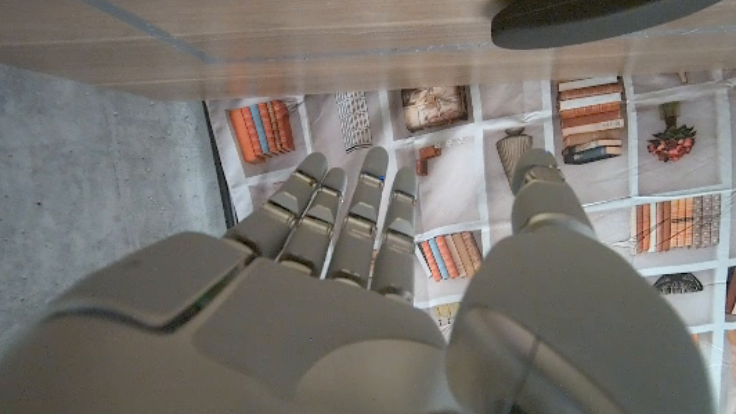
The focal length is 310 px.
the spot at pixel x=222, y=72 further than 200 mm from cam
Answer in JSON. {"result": true}
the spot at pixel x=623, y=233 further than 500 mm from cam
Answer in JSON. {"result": true}
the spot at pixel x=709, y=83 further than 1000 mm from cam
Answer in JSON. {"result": false}
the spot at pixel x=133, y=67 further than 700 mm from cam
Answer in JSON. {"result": false}
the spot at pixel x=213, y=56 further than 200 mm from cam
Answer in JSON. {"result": true}
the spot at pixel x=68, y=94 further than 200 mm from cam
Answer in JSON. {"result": true}
